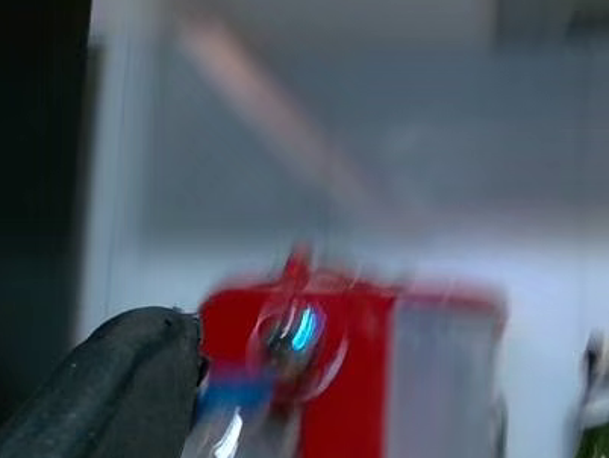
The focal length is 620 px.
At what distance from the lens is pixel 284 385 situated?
405 mm

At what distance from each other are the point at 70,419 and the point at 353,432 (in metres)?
0.355

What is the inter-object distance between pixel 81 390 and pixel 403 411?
13.93 inches

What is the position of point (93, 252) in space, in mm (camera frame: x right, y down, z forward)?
(-241, 28, 733)

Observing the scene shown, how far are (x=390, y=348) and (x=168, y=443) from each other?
33.0 cm

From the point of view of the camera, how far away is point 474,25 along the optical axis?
2.078 feet

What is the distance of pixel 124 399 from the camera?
7.0 cm

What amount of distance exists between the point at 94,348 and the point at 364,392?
34.0 centimetres

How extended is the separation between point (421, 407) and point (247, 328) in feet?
0.421

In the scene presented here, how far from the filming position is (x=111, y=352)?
7.7cm

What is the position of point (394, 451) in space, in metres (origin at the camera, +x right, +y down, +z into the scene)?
(0.059, 0.146, 0.393)

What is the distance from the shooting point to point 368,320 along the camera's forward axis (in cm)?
40.8

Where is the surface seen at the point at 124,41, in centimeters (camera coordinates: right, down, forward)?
(-21.8, -22.9, 79.7)

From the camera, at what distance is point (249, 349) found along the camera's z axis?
1.357 feet

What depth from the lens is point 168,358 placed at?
84 millimetres

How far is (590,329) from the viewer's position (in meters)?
0.552

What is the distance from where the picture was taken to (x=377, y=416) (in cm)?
39.7
